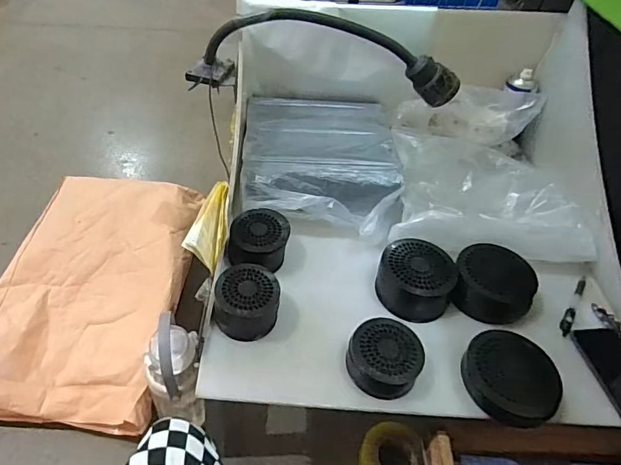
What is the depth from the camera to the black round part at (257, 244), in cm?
81.4
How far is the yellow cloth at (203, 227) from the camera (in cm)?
76.5
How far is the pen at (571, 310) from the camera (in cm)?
75.2
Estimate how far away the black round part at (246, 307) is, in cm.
72.6
